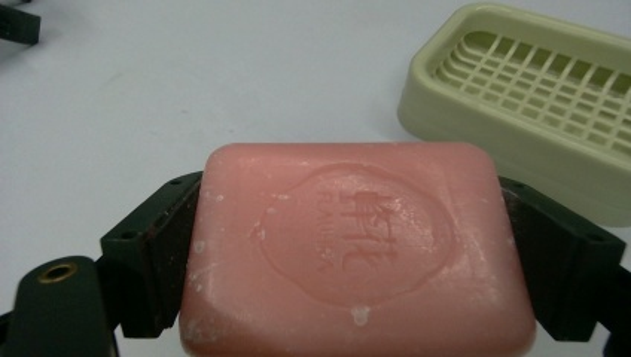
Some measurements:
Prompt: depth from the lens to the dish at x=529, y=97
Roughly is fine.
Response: 16 centimeters

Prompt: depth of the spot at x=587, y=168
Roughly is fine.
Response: 13 centimeters

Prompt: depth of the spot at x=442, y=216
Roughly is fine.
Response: 7 centimeters

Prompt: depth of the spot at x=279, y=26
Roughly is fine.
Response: 24 centimeters

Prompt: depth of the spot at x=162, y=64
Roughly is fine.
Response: 23 centimeters

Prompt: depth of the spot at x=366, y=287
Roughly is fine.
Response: 6 centimeters

